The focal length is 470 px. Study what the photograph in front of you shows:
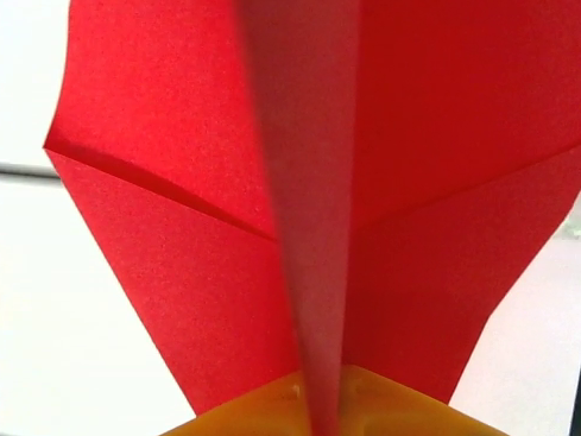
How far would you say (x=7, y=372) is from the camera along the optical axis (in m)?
0.173

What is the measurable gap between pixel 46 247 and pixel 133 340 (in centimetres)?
4.3

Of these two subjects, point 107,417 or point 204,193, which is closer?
point 204,193

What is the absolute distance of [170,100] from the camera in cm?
8.9

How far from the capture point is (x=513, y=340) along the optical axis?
0.135 m

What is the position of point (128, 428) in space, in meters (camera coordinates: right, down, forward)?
(-0.056, 0.073, 0.165)

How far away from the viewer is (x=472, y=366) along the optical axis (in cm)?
13.8

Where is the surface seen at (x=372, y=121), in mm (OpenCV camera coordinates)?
(15, -18, 86)

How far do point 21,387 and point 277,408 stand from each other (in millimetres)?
140

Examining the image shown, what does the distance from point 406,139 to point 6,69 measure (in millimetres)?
138

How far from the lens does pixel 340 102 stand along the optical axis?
0.085 metres

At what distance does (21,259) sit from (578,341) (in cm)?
18.0

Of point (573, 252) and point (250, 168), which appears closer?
point (250, 168)

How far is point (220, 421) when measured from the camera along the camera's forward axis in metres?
0.071

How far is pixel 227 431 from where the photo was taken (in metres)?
0.069

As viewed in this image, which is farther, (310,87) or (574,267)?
(574,267)

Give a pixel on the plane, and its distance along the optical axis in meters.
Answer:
[472, 109], 0.086 meters

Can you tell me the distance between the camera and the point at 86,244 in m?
0.159
